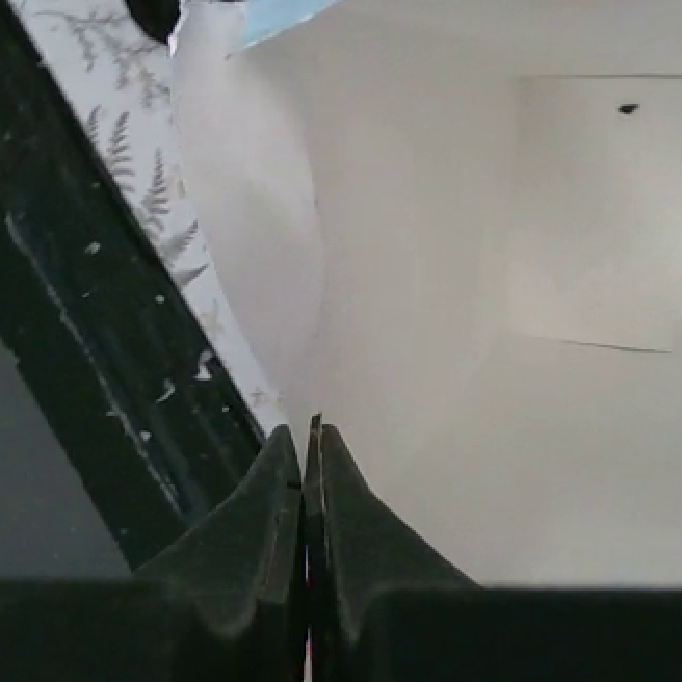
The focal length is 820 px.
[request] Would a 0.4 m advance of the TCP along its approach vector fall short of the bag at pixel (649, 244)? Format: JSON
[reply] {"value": false}
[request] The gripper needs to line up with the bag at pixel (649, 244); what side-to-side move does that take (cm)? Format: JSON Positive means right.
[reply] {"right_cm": 13.6}
